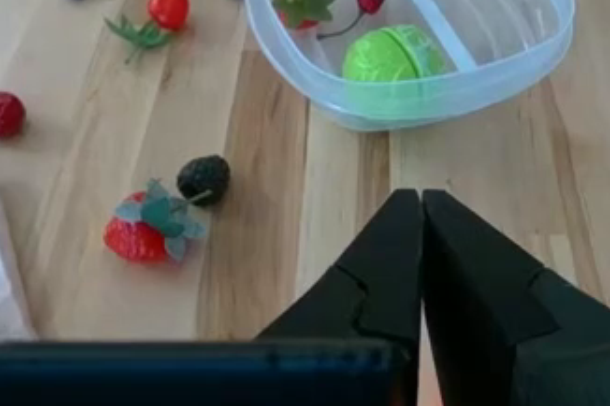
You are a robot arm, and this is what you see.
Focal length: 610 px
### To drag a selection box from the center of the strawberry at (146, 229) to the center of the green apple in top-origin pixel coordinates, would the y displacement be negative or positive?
negative

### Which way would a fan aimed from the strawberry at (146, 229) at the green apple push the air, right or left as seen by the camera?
right

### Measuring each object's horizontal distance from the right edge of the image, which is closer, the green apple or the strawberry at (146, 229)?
the green apple

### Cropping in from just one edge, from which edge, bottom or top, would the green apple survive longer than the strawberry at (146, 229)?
bottom

